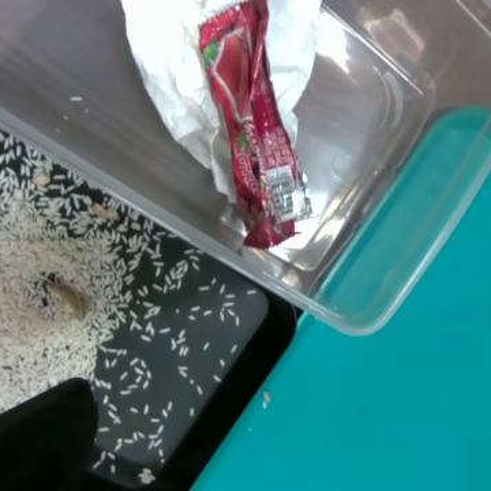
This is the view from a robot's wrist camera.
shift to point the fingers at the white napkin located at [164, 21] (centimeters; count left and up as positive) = [+7.9, +7.7]
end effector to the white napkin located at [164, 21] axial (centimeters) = 19.6
